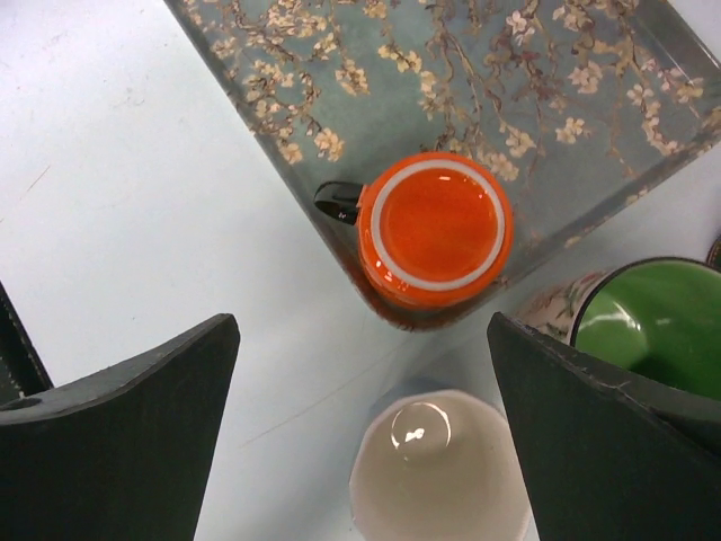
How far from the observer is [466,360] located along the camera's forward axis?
30.8cm

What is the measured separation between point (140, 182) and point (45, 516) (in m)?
0.314

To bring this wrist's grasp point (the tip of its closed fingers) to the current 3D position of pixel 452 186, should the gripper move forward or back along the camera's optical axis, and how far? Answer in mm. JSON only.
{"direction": "forward", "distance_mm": 86}

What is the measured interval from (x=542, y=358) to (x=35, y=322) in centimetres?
35.8

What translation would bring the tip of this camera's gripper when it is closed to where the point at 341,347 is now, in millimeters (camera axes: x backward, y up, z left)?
(-162, -36, 15)

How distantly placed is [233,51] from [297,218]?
143 mm

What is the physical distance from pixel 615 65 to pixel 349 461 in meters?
0.350

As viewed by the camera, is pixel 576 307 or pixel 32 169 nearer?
pixel 576 307

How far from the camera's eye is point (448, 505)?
24.0cm

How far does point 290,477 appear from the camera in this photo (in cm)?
30.2

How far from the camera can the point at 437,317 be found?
12.02 inches

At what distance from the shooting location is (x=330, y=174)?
32.5 centimetres

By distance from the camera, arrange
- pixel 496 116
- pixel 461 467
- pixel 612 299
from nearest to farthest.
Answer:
1. pixel 461 467
2. pixel 612 299
3. pixel 496 116

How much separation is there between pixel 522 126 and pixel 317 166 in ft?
0.507

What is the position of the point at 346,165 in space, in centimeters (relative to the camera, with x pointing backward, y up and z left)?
(-32.5, 8.0, 1.4)

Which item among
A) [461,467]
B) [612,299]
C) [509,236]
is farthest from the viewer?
[612,299]

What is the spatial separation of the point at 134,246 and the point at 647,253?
14.77 inches

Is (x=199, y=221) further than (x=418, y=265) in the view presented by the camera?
Yes

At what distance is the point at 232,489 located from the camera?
302 mm

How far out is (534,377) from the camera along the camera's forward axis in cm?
11.2

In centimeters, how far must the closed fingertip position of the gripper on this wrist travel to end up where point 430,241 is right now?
9.8

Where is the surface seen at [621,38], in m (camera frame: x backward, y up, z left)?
(-0.332, 0.178, -0.195)

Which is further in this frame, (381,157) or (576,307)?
(381,157)

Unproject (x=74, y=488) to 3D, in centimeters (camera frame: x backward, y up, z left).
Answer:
(-6.7, -3.3, 4.4)

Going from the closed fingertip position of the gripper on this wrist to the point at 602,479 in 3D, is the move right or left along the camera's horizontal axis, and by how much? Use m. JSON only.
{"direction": "right", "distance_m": 0.045}

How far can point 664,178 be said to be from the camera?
308mm

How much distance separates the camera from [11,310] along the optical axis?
12.74 inches
